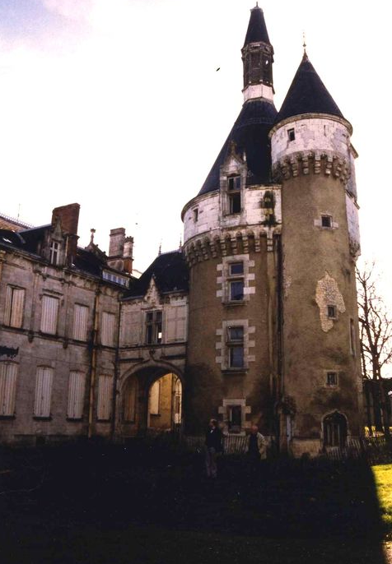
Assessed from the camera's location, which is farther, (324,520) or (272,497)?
(272,497)

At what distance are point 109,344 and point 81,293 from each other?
3.64 m

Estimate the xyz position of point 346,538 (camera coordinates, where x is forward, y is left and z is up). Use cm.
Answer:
(967, -266, -456)

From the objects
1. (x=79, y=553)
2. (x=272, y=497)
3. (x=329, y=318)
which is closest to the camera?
(x=79, y=553)

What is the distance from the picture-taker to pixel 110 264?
3875cm

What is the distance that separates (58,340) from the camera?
1164 inches

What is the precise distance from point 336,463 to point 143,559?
46.7 ft

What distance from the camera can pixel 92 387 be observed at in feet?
102

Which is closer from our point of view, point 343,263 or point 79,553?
point 79,553

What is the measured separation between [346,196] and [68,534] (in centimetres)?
2270

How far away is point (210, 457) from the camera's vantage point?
17.2m

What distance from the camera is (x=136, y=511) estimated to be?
39.9ft

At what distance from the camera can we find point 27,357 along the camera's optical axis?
27.7 meters

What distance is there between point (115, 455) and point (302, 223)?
45.5 ft

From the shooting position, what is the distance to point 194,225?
29741mm

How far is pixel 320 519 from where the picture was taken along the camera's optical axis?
10974 mm

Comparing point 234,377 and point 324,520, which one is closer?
point 324,520

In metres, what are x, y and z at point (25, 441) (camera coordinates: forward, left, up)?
(26.92, 8.40, -7.91)

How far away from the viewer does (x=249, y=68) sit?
35.4 metres

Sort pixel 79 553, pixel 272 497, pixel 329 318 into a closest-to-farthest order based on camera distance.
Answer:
1. pixel 79 553
2. pixel 272 497
3. pixel 329 318

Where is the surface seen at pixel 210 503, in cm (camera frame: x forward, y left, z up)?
(1304, -34, -531)

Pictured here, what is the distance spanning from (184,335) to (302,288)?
7.72 meters

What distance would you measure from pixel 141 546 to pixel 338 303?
18.3 m
